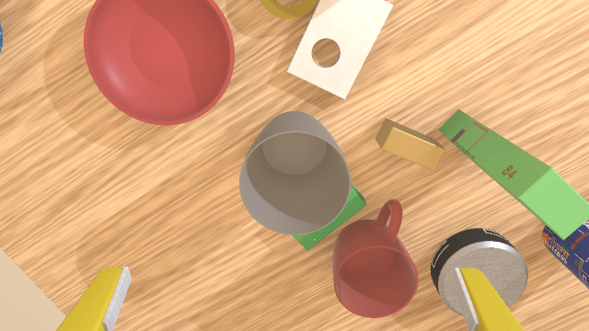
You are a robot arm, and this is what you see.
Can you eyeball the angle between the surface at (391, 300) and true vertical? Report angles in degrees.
2
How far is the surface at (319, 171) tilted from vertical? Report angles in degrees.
8
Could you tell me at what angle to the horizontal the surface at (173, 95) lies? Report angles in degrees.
24
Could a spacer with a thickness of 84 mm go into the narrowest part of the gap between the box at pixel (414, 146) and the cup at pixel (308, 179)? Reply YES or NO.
NO
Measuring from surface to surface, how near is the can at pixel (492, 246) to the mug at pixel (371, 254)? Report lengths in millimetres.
31
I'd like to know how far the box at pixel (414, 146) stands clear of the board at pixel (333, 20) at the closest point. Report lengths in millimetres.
43
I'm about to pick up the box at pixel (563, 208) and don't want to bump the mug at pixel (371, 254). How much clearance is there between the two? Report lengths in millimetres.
68
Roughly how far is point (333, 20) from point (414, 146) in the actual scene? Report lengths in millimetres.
125
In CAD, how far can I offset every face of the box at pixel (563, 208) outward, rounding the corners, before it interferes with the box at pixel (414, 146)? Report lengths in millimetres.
8
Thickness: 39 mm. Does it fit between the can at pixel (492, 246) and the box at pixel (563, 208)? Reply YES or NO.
YES
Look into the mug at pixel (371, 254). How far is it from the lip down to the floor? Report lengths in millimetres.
59
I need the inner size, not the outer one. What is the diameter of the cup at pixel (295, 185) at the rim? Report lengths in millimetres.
77
